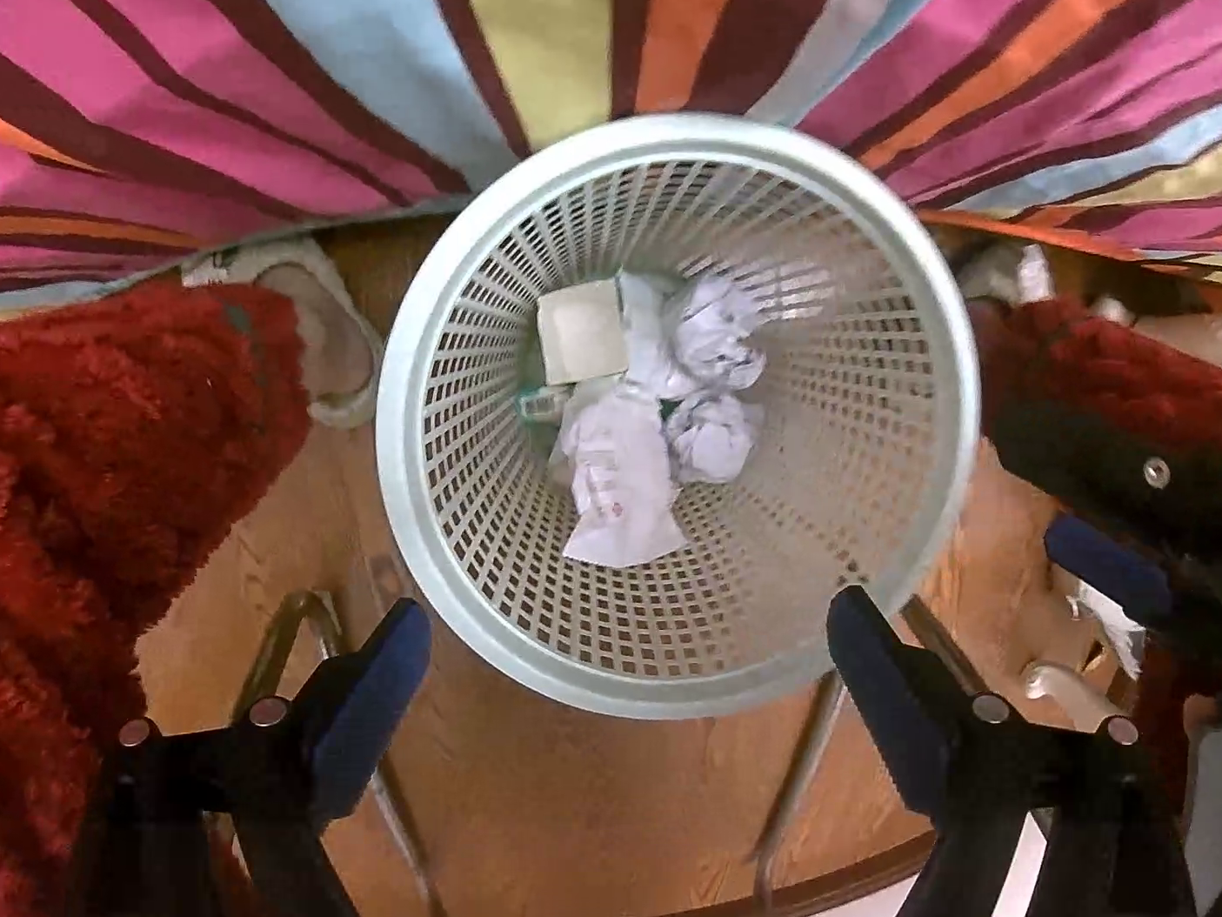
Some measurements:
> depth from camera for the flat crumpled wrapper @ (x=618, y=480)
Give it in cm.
29.1 centimeters
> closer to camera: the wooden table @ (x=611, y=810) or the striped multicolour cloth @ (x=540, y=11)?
The striped multicolour cloth
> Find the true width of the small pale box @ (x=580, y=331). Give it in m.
0.051 meters
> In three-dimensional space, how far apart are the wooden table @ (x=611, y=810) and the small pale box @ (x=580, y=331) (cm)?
51.8 centimeters
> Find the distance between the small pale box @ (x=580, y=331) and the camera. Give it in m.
0.308 meters
